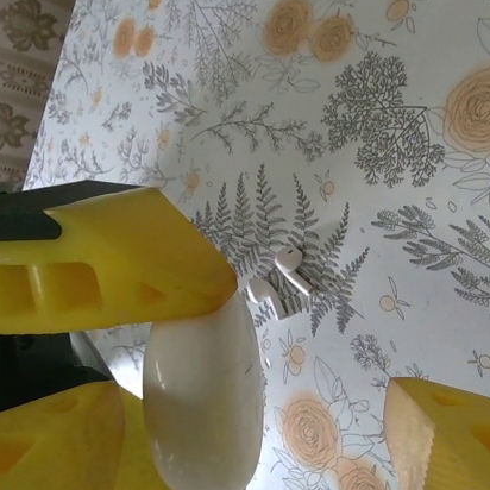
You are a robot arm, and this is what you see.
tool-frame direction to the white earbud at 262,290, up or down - down
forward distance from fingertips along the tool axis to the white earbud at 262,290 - 17.7 centimetres
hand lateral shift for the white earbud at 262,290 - 0.9 centimetres to the right
